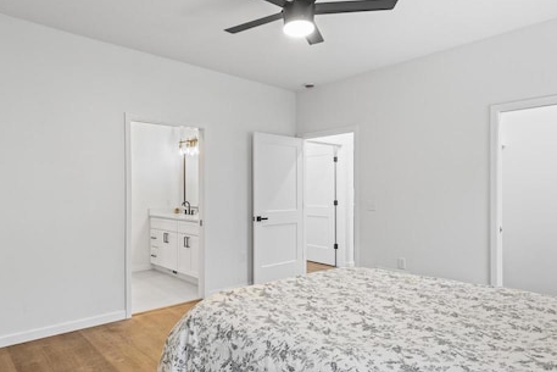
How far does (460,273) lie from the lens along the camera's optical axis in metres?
3.66

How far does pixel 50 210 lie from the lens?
319cm

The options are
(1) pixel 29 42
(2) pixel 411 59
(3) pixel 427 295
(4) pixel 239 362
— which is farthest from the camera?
(2) pixel 411 59

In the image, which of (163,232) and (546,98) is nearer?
(546,98)

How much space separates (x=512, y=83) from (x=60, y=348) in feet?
14.2

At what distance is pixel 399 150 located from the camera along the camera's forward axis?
13.7 feet

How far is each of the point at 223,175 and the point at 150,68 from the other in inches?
54.1

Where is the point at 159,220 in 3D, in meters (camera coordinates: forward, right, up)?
(5.54, -1.75, -0.50)

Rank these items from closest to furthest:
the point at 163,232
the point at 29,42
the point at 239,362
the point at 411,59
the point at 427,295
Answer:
the point at 239,362, the point at 427,295, the point at 29,42, the point at 411,59, the point at 163,232

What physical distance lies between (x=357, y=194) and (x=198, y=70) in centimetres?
230

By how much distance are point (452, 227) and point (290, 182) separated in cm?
207

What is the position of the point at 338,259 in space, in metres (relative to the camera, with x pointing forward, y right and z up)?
(6.12, 0.95, -1.17)

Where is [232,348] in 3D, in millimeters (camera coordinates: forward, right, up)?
(1423, -176, -612)

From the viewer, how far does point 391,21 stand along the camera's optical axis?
3161 millimetres

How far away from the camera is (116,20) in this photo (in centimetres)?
309

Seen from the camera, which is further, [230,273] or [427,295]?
[230,273]

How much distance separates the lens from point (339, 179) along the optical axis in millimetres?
6176

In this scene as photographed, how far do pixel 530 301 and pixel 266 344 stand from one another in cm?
132

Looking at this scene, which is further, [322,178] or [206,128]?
[322,178]

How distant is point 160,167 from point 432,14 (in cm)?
442

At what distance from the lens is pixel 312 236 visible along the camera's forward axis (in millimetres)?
6410

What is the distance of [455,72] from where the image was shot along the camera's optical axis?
12.3 feet

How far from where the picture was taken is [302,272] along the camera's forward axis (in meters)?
5.15
